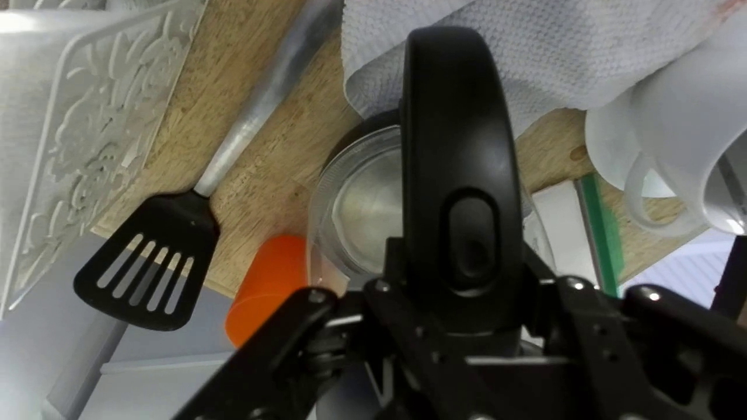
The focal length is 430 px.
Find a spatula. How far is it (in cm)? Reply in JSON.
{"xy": [172, 226], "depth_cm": 34.7}
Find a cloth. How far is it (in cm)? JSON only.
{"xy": [574, 47], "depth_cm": 24.6}
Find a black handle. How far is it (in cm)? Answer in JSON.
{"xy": [460, 175], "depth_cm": 13.7}
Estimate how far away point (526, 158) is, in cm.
33.4
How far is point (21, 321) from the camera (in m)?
0.491
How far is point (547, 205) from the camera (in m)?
0.357
